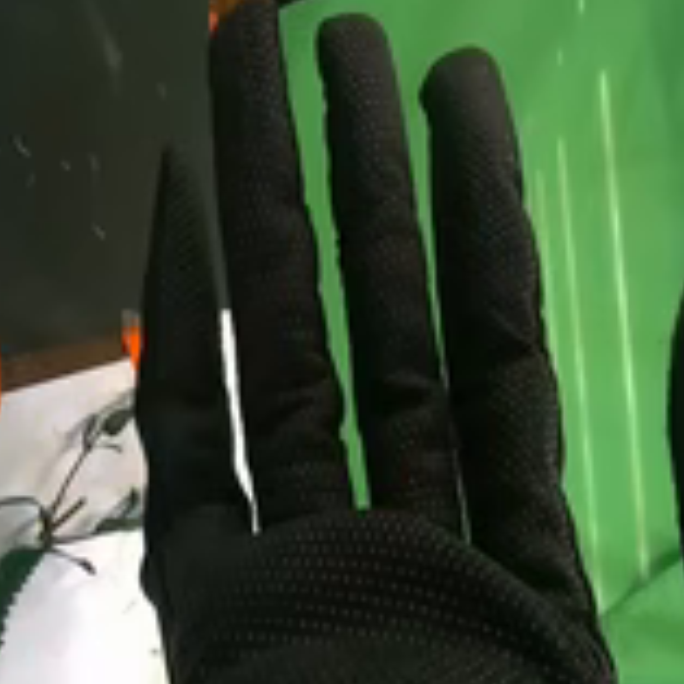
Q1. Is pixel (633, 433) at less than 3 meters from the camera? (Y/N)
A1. Y

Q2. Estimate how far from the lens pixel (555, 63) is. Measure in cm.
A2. 116.6

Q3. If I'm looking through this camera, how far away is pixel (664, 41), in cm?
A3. 110.3

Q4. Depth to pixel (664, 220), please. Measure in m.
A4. 1.117

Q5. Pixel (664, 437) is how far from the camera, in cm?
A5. 115.8

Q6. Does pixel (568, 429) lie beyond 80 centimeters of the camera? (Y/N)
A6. Y

